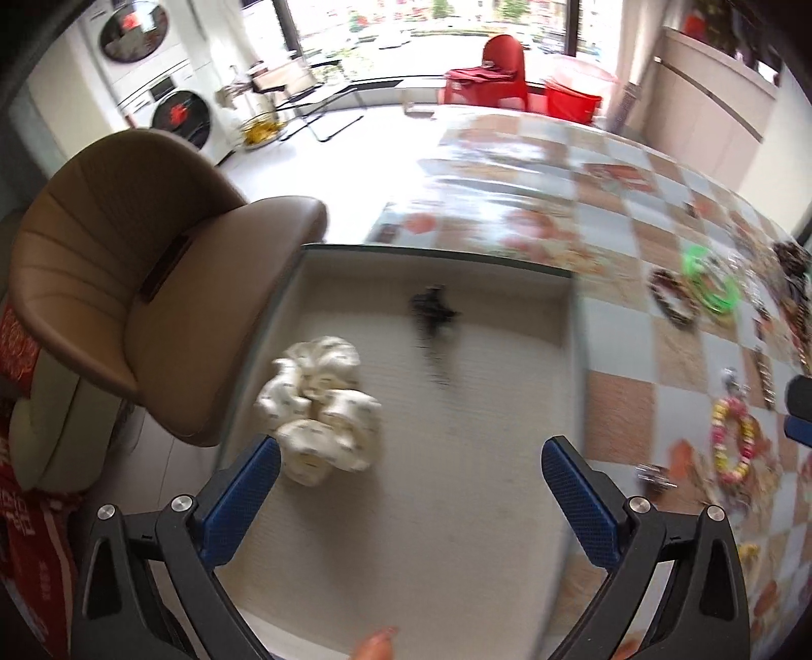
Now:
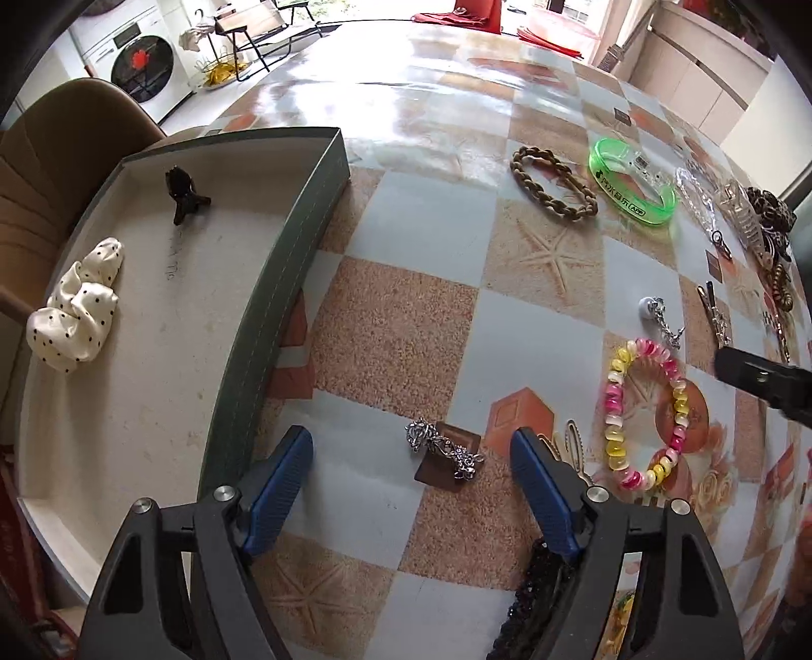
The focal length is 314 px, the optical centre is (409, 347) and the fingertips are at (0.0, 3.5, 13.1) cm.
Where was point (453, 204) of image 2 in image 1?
[629, 325]
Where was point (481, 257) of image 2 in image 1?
[652, 362]
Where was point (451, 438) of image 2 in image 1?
[654, 472]
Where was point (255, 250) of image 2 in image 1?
[524, 367]
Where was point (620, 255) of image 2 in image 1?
[711, 343]
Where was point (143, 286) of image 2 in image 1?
[402, 391]
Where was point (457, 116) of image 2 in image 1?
[602, 237]
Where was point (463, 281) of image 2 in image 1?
[646, 379]
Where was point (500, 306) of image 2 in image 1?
[666, 393]
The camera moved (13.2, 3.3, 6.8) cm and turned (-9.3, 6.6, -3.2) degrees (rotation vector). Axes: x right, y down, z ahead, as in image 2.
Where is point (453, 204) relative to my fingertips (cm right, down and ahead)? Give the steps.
In image 1: (629, 325)
Lens distortion: too large to triangulate
Depth ≈ 15.5 cm
Right of the camera ≈ 2.4 cm
Down from the camera ≈ -7.6 cm
From the fingertips = (right, down, depth) - fingertips = (2.4, -7.6, 15.5) - (0.0, 3.5, 13.1) = (2.4, -11.1, 2.4) cm
Between the fingers? no
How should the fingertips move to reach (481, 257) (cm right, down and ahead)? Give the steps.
In image 1: (652, 362)
Lens distortion: too large to triangulate
Depth ≈ 14.5 cm
Right of the camera ≈ 3.5 cm
Down from the camera ≈ -4.4 cm
From the fingertips = (right, down, depth) - fingertips = (3.5, -4.4, 14.5) - (0.0, 3.5, 13.1) = (3.5, -7.9, 1.4) cm
Between the fingers? no
